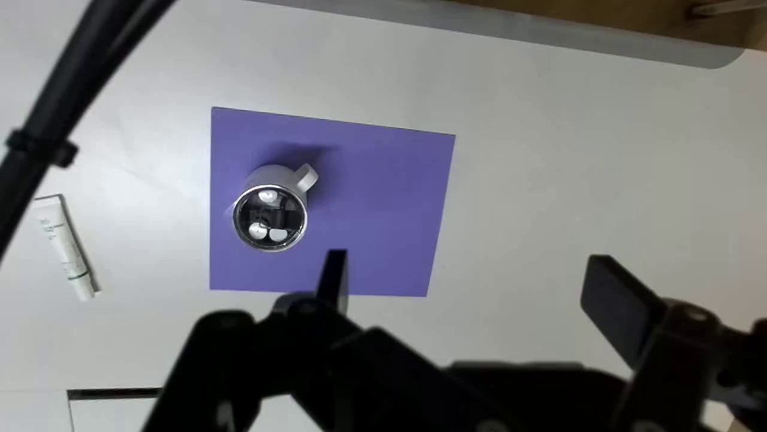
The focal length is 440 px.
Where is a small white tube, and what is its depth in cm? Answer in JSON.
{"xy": [64, 247], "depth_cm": 56.0}
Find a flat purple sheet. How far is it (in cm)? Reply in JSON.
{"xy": [377, 210], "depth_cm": 63.6}
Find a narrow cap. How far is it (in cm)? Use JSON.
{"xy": [84, 291], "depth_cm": 58.7}
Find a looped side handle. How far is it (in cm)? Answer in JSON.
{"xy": [307, 177], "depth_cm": 52.0}
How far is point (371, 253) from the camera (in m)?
0.659
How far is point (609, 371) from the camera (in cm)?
84.0
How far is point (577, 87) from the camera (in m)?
0.624
